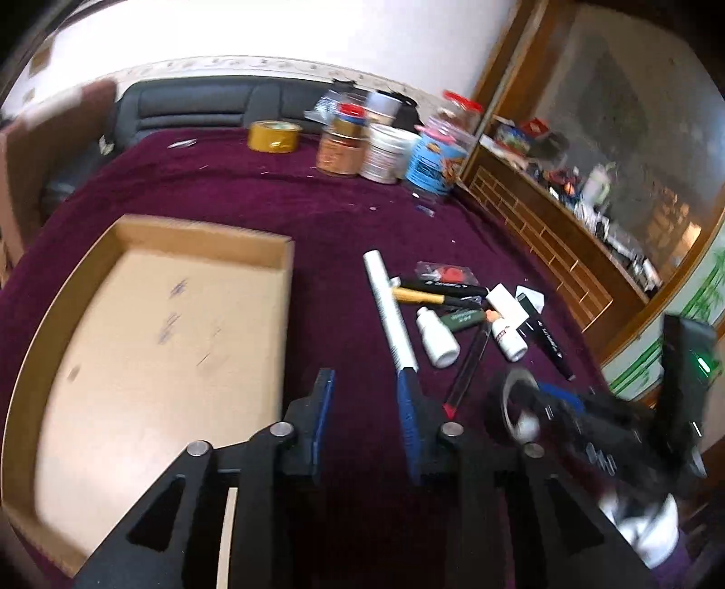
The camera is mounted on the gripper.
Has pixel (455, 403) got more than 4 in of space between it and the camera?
yes
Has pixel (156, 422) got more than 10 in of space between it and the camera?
no
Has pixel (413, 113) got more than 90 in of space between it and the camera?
no
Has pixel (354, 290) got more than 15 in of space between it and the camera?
no
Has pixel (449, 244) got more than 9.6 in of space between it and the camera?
yes
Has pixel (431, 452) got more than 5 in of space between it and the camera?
no
